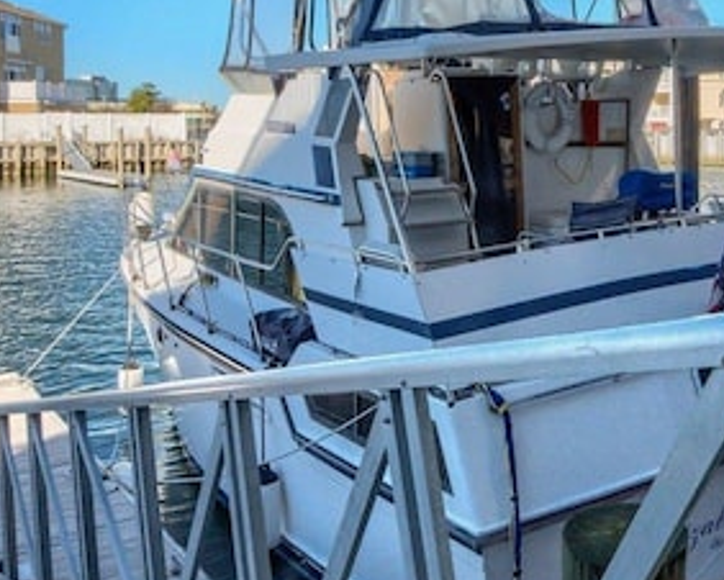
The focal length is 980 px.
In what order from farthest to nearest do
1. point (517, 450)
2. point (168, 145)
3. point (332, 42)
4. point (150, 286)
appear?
point (168, 145), point (150, 286), point (332, 42), point (517, 450)

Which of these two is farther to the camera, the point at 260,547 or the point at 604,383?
the point at 604,383

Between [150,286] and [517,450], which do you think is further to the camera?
[150,286]

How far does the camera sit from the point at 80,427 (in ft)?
10.6

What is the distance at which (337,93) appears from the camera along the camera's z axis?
5.22 meters

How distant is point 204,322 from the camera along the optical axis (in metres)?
7.05

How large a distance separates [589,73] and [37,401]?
4.12 meters

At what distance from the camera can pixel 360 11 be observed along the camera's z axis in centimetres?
546

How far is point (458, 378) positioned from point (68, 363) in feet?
35.8

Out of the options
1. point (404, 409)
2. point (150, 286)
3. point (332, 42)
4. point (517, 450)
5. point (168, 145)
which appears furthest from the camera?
point (168, 145)

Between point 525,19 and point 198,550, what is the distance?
400cm

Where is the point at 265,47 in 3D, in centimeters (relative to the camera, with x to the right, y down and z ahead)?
(-65, -167, 675)

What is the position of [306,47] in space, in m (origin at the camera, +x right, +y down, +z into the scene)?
(-0.35, -1.54, 6.22)

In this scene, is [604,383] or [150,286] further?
[150,286]

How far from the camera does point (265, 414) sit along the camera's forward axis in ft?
18.2

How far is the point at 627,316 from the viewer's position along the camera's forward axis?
483 cm

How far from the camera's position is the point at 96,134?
40680 mm

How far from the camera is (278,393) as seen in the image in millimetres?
1906

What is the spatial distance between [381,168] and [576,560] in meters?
3.11

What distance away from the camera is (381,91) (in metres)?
5.14

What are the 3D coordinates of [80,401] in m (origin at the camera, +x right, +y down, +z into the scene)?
(-0.79, 0.31, 3.03)

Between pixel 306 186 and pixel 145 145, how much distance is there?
3349cm

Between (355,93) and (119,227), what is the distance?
18182 millimetres
